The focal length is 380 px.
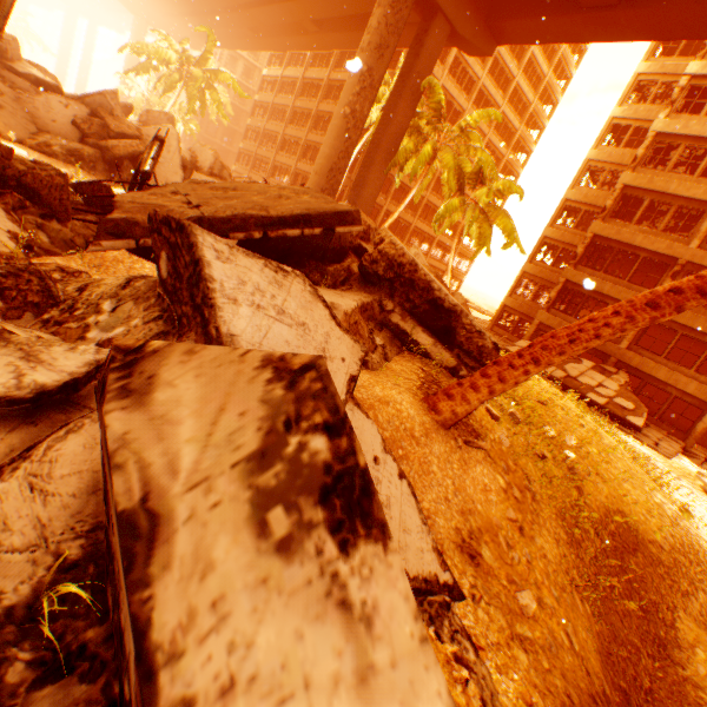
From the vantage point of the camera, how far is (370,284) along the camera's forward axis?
23.7 ft

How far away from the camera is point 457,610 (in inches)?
120

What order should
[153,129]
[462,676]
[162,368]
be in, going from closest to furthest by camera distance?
[162,368] < [462,676] < [153,129]

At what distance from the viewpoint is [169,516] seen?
866 mm

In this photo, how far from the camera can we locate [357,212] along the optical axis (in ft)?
20.2

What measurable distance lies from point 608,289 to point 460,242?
94.4 ft

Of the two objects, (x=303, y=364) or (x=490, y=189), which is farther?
(x=490, y=189)

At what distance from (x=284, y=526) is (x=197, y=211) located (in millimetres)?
5187

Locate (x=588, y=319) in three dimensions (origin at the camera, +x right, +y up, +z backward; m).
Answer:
(2.74, 0.39, -4.37)

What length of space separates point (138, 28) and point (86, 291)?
62.5 m

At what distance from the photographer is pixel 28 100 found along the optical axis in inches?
476

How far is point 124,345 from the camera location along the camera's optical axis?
1.16 metres

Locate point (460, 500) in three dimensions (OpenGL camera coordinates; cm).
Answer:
(127, -174, -448)

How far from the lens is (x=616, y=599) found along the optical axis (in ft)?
22.1

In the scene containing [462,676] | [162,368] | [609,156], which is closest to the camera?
[162,368]

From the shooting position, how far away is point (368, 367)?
5620 millimetres

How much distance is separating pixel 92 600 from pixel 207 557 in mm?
1046

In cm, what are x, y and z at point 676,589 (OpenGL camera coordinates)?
(734, -536, -852)

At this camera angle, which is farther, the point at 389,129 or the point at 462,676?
the point at 389,129

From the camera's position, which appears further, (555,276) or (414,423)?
(555,276)

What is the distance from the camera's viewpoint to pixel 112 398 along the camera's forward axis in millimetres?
1029

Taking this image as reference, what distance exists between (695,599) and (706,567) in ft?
3.53

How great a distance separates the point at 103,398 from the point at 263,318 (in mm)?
1618
